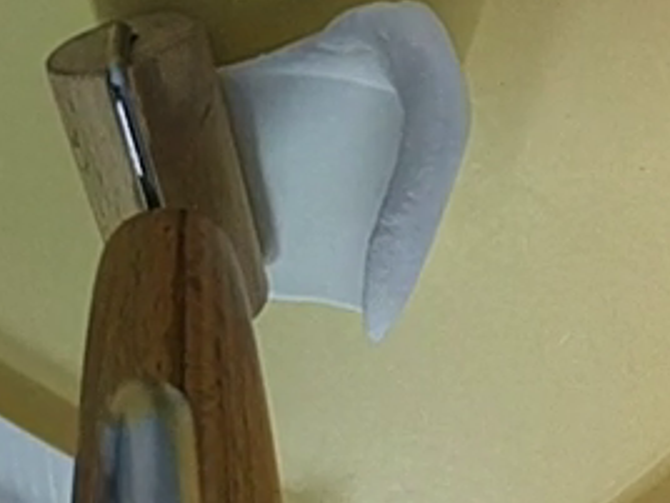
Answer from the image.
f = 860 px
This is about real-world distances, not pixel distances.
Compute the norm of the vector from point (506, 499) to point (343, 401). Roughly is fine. 54 mm
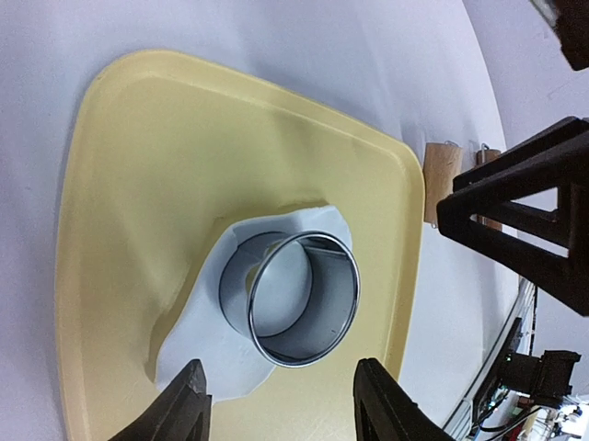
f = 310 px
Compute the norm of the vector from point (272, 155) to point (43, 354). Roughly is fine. 149 mm
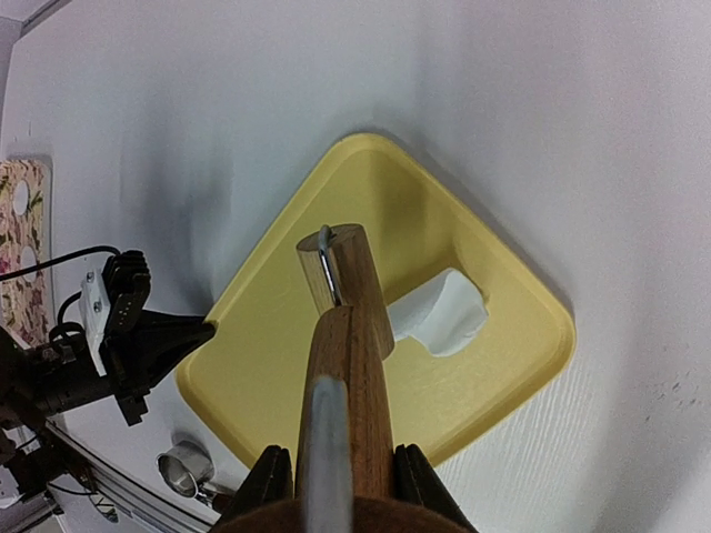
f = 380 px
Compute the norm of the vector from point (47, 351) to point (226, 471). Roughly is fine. 232 mm
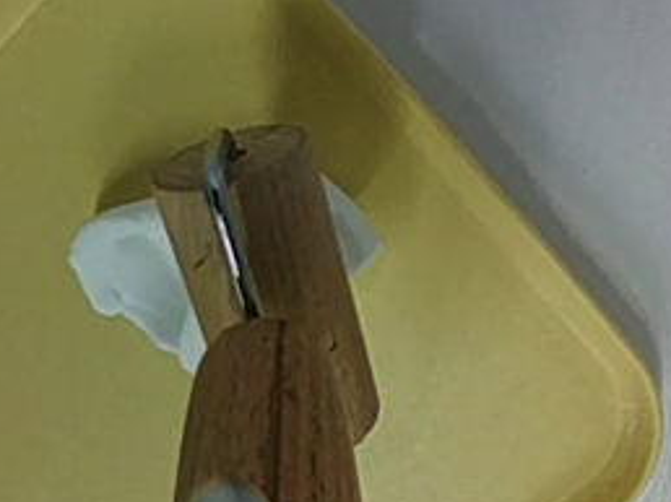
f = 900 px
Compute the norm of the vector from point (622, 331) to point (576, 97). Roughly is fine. 64 mm
